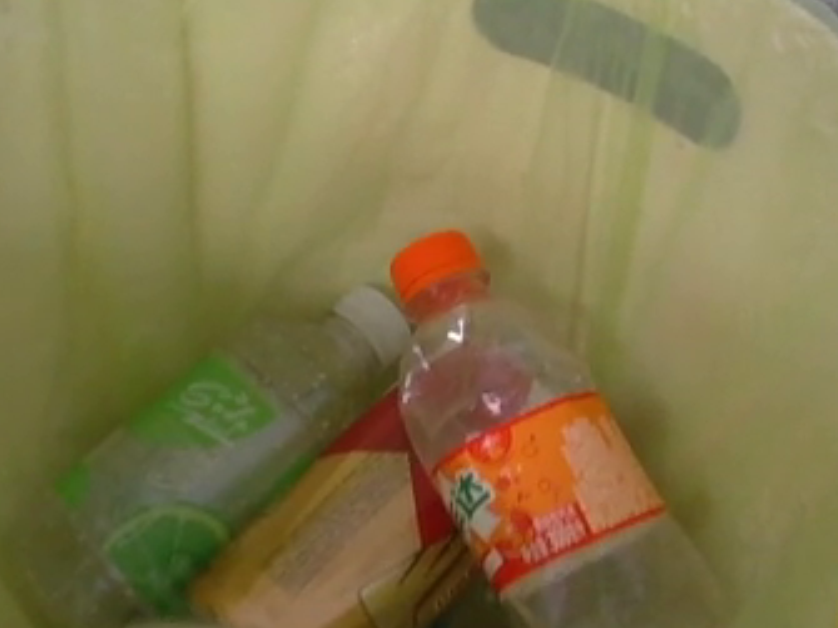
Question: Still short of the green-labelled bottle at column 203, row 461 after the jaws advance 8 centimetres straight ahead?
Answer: yes

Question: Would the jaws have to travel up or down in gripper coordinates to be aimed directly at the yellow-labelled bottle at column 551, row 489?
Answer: down

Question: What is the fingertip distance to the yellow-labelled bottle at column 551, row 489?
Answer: about 19.1 centimetres

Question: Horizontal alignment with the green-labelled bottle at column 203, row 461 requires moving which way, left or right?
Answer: left

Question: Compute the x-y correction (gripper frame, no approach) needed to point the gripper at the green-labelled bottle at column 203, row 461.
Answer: 6.4 centimetres left, then 14.0 centimetres down

